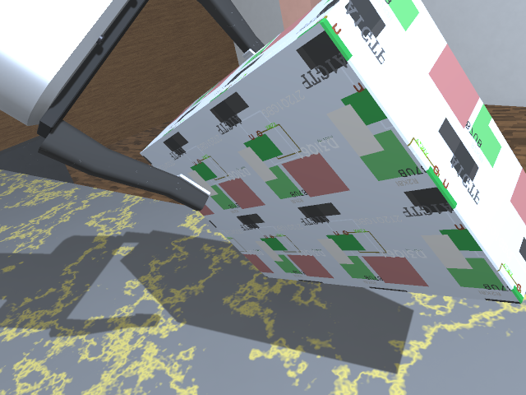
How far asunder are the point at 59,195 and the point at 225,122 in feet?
2.177

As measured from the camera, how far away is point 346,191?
204mm

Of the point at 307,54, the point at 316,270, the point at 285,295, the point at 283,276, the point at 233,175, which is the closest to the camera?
the point at 307,54

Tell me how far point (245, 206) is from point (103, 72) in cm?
369.9

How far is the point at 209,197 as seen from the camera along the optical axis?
12.34 inches

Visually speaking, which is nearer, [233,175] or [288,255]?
[233,175]

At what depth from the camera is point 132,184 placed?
20.7cm

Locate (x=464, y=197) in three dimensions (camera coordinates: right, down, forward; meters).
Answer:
(0.089, 0.000, 0.175)

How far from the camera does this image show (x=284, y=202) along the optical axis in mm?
250

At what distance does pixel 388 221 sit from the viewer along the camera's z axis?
20.3cm

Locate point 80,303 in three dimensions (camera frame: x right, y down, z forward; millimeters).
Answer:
(-204, 118, 443)

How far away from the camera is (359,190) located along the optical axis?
0.648ft

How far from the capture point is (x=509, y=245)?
0.626ft

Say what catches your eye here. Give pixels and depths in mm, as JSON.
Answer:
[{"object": "box", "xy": [357, 159], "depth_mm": 181}]

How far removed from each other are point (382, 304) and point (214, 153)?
7.97 inches

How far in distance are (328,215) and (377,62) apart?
0.330ft

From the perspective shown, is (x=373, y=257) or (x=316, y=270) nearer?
(x=373, y=257)

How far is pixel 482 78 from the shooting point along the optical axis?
8.164 feet
